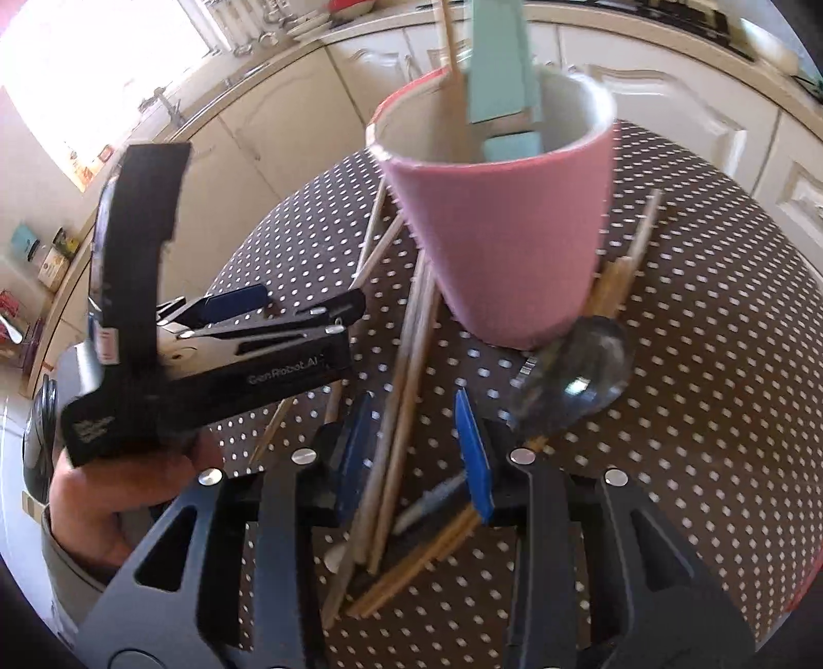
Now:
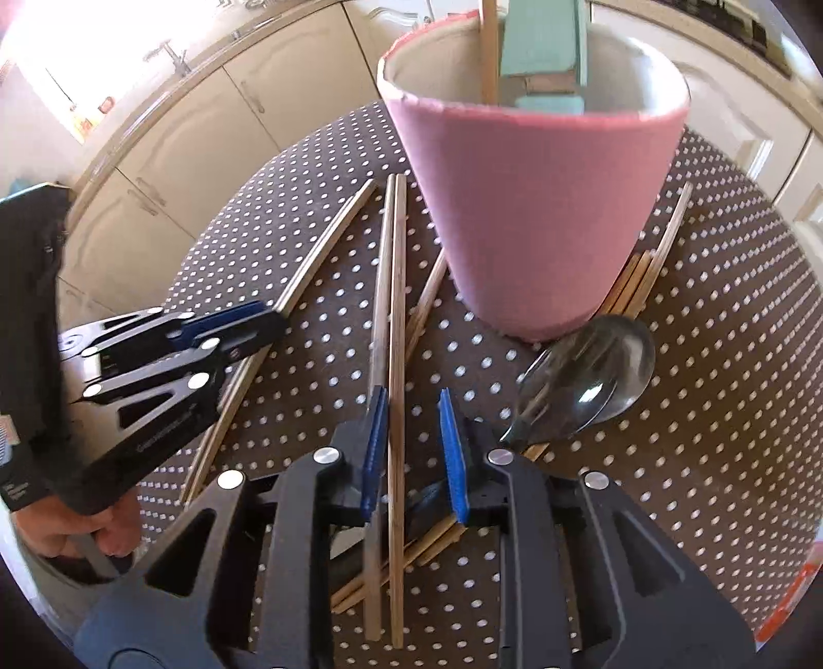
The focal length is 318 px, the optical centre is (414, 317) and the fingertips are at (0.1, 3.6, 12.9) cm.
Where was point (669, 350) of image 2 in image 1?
[652, 343]
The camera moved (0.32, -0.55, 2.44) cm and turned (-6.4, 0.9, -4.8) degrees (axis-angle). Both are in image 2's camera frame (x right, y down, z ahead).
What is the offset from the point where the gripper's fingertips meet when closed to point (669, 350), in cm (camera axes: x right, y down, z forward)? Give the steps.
Same point in image 1: (652, 343)
Lens distortion: too large to triangulate
Estimated depth ≈ 11.2 cm
Right of the camera ≈ 11.9 cm
Down from the camera ≈ 1.6 cm
Offset = (right, down, depth) − fingertips = (11.9, 1.6, 11.2) − (0.1, 3.6, 12.9) = (11.8, -2.0, -1.7) cm
Between the fingers? no
